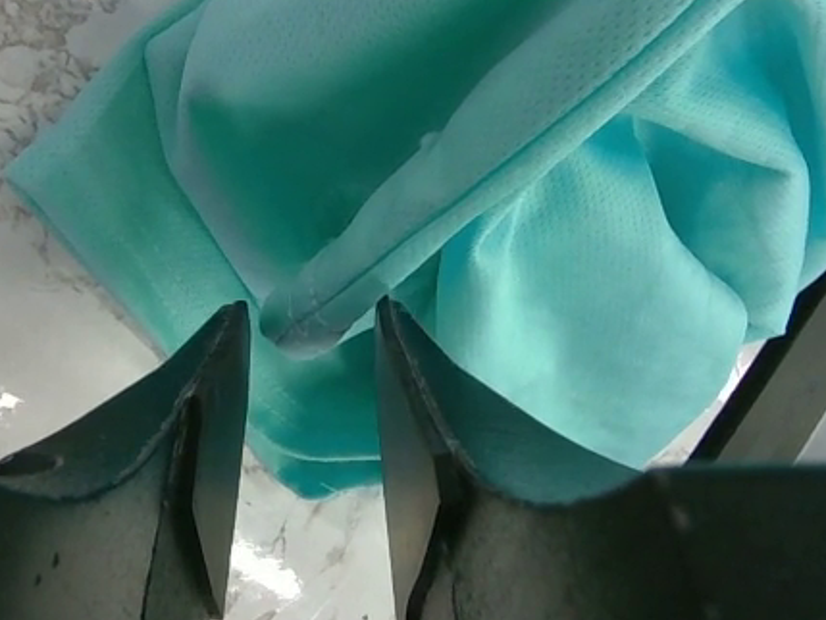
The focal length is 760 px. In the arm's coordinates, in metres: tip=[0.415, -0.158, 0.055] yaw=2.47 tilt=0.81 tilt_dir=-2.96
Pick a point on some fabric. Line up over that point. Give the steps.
Fabric: at (542, 87)
Where the gripper would land: (307, 318)
Gap right in the picture ≈ 0.015 m
Gap up in the picture ≈ 0.048 m
Picture right, in the arm's axes = (cos(yaw), sin(yaw)) = (cos(2.47), sin(2.47)) = (-0.783, 0.622)
Picture up, in the arm's axes = (-sin(yaw), cos(yaw)) = (-0.622, -0.783)
Move = gap right * picture right + gap up * picture up = 0.015 * (-0.783, 0.622) + 0.048 * (-0.622, -0.783) = (-0.042, -0.028) m
Goal = tip + move = (0.415, -0.158) + (-0.042, -0.028) = (0.373, -0.186) m
Distance to move = sqrt((-0.042)^2 + (-0.028)^2) = 0.050 m
Already lined up (within 0.02 m)? 0.050 >= 0.02, so no
